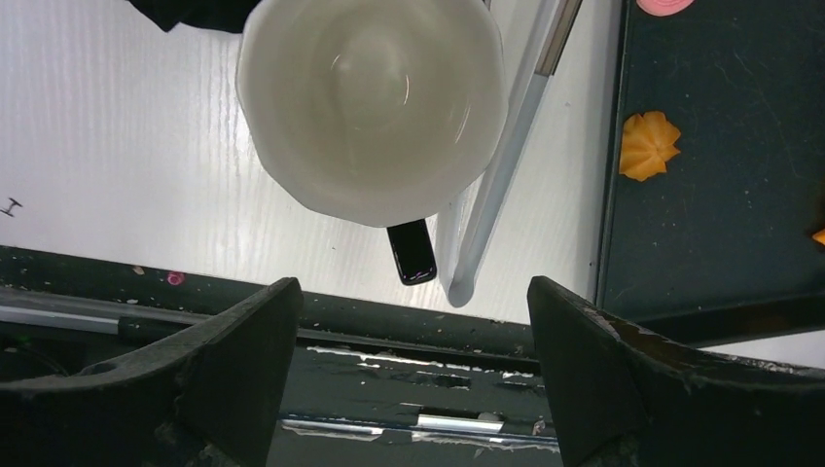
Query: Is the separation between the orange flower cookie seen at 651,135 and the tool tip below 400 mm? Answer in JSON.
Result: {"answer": true}
